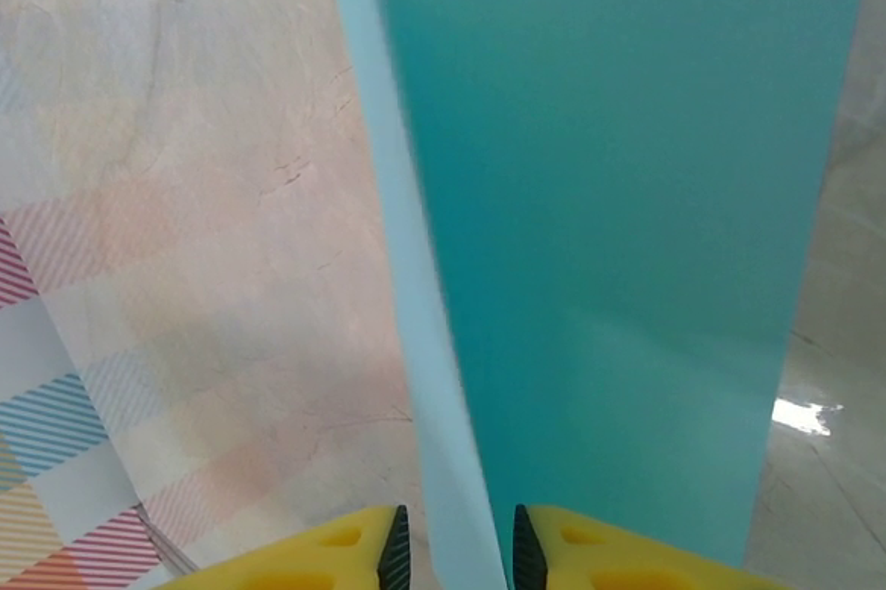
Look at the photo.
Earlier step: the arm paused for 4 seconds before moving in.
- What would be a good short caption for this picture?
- Yellow gripper fingers near a teal panel
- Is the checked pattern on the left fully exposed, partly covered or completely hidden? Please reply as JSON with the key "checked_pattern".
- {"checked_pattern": "partly covered"}
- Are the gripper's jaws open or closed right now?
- Open, with a gap between them
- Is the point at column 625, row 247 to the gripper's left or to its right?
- Easy: right.
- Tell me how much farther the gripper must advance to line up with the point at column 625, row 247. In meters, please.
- Estimated 0.032m.
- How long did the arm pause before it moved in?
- The arm paused for 4 seconds.
